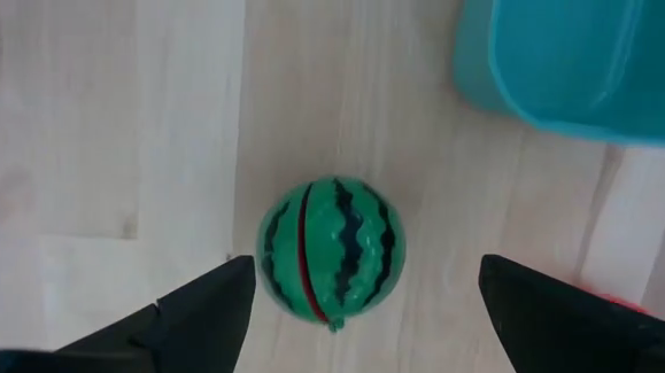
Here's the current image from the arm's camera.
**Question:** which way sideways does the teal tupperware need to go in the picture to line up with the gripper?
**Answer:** left

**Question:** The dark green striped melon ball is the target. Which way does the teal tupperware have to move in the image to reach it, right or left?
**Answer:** left

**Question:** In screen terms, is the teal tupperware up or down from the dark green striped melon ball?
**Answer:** up

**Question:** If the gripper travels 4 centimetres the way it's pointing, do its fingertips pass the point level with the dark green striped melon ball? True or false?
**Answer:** true

